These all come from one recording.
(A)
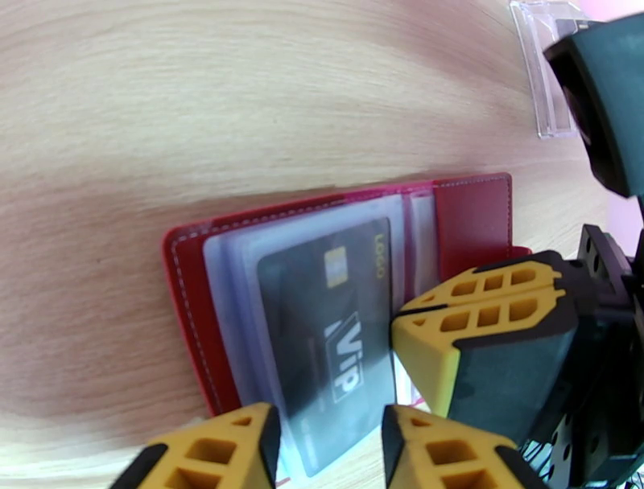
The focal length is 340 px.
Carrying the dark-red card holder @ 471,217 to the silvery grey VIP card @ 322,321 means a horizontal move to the left in the frame.
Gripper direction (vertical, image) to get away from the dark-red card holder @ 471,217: down.
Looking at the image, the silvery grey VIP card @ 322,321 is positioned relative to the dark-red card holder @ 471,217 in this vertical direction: down.
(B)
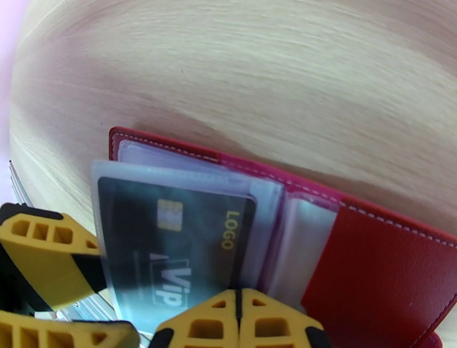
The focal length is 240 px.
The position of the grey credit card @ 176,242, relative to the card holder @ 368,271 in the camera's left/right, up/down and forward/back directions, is 6.4cm to the left, 0.9cm up and 1.1cm forward.
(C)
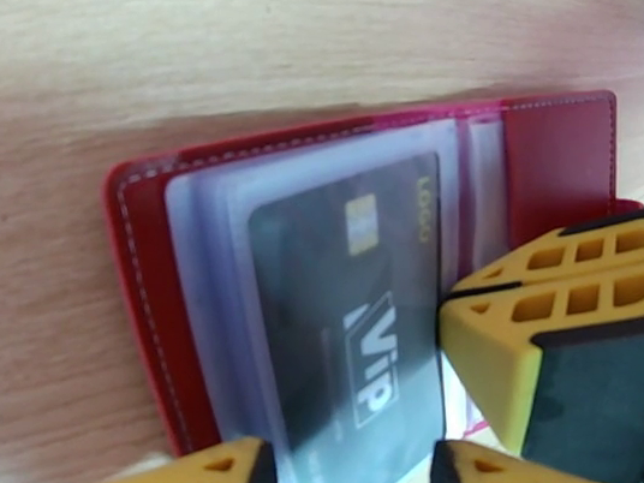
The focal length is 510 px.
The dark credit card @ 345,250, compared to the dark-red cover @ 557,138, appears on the left side in the image.
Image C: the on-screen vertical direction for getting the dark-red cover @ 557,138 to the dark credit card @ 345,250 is down
